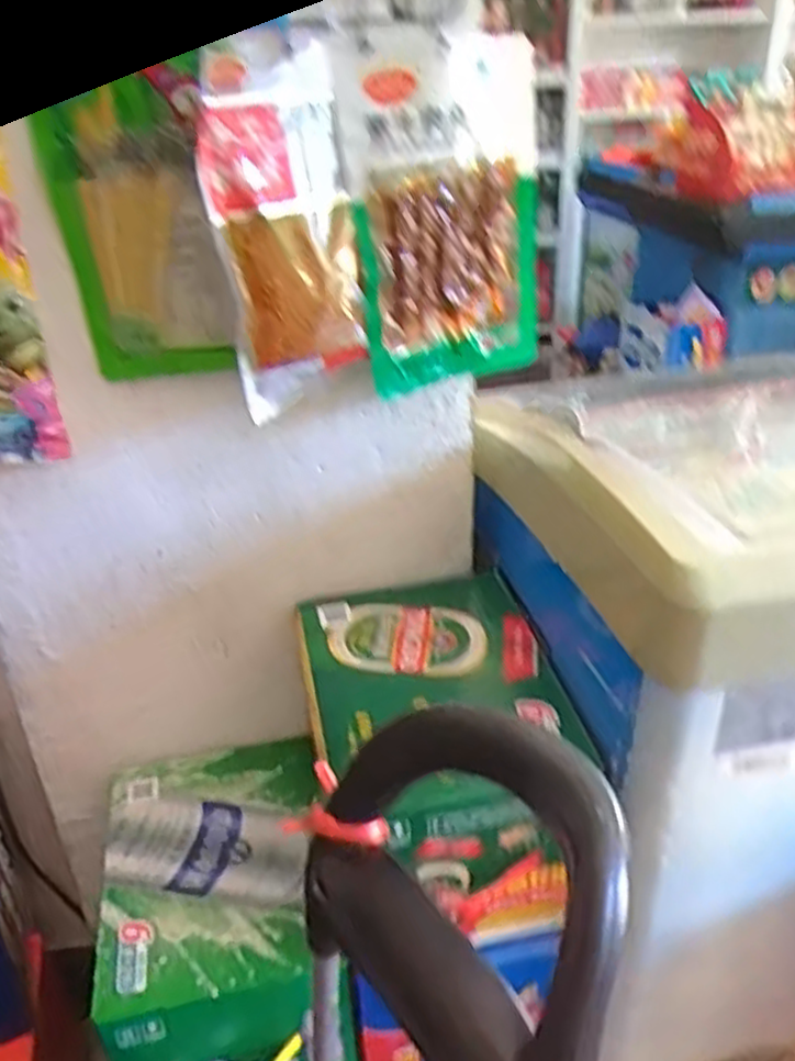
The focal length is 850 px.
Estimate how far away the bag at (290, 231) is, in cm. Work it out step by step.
Edges: (241, 33), (295, 402)
Real size ≈ 30.0 cm
Size in pixels = √((295 − 241)² + (402 − 33)²) = 373 px
Distance = focal length × real size ÷ size in pixels = 850 × 30.0 ÷ 373 = 68.4 cm
